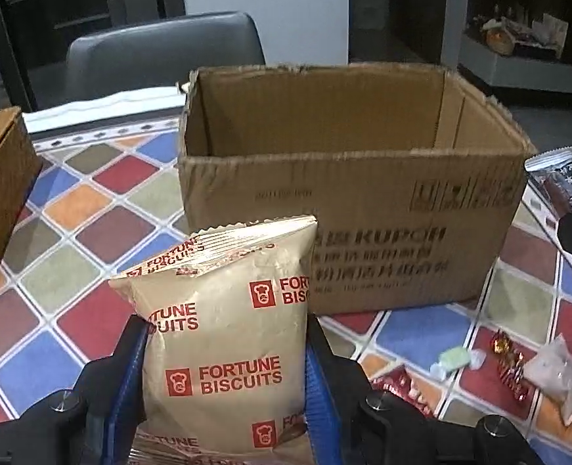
Q: How much distance separates the camera from the surface at x=477, y=50 (centimetres)? Roughly is fine.
A: 206
Q: Which is more close to camera, the surface at x=463, y=158 or the surface at x=532, y=48?
A: surface at x=463, y=158
Q: Which has more distance from the camera: the surface at x=272, y=228 or the surface at x=259, y=181?
A: surface at x=259, y=181
Q: If I'm looking through this camera, how far away is the surface at x=509, y=199 (centimetres)? Roughly is fine.
A: 24
Q: The surface at x=354, y=156 — depth (centimetres)? Roughly is fine.
A: 21
Q: In three-dimensional space, how far apart are the surface at x=532, y=48 and the surface at x=463, y=158 (centimetres)? Roughly is fine.
A: 245
